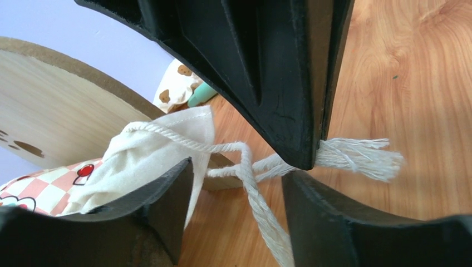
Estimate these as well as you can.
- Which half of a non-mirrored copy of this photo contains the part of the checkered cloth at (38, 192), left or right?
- Left
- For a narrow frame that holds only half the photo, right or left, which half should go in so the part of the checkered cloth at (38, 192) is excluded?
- Right
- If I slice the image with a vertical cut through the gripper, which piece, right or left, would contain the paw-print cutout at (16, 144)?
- Left
